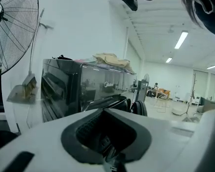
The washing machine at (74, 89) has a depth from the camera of 0.16 m.
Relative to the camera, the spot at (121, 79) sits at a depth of 0.30 m.
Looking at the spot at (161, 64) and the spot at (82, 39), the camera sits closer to the spot at (82, 39).
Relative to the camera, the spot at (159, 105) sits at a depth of 3.29 m.
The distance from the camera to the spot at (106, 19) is 1.09 m.
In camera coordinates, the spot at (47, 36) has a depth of 0.50 m.
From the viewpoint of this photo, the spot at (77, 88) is 0.15 m away.
